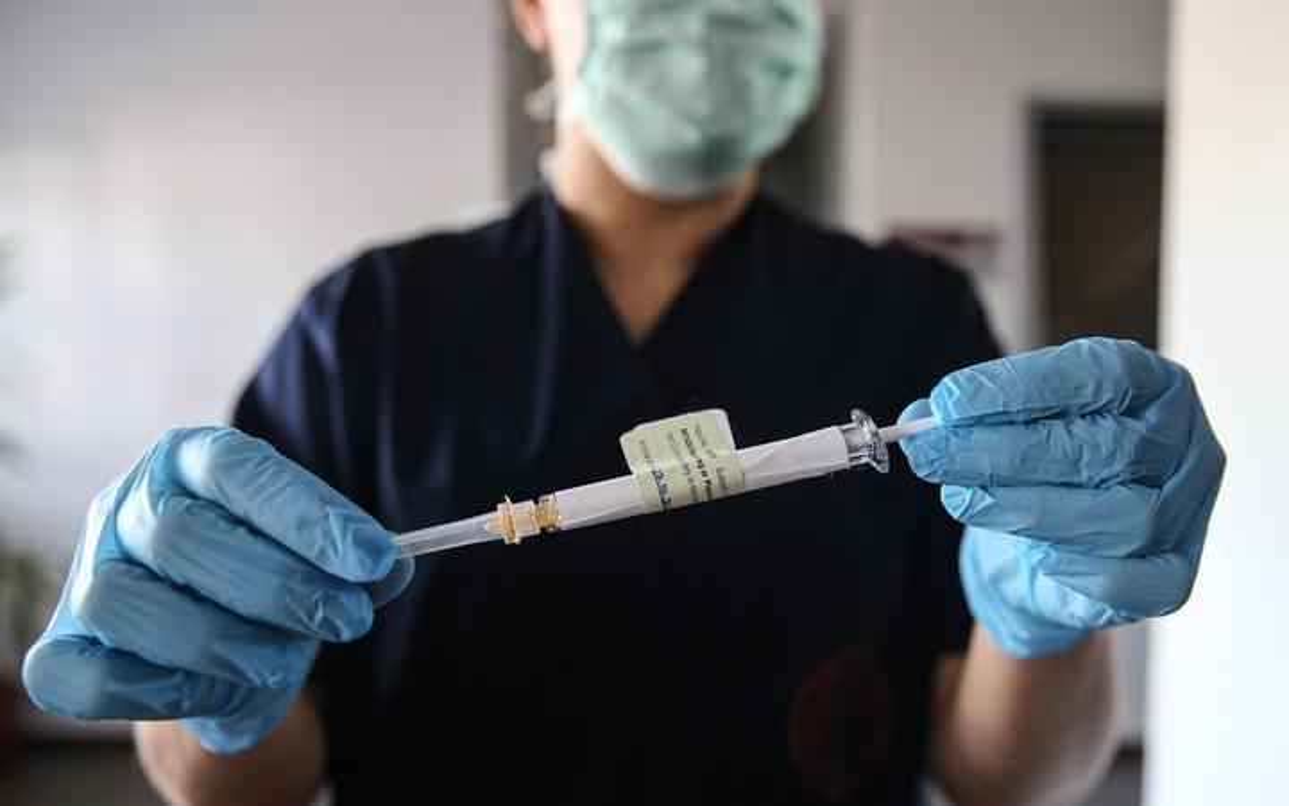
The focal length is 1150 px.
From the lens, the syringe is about 31 cm away.
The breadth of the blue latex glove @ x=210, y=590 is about 10 cm.
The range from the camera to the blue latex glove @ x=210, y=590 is 31 cm.
